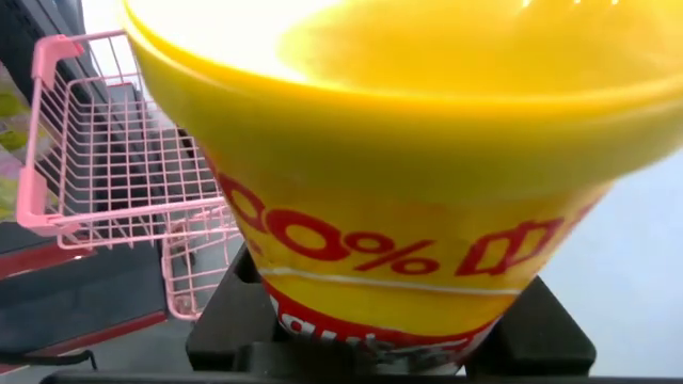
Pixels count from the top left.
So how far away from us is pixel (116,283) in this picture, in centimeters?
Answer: 91.9 centimeters
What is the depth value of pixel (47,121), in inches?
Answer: 18.2 inches
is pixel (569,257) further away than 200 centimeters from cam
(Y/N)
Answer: N
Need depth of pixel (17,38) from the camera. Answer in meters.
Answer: 0.517 meters
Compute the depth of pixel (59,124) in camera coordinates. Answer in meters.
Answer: 0.484 meters
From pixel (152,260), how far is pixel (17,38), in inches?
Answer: 23.7 inches
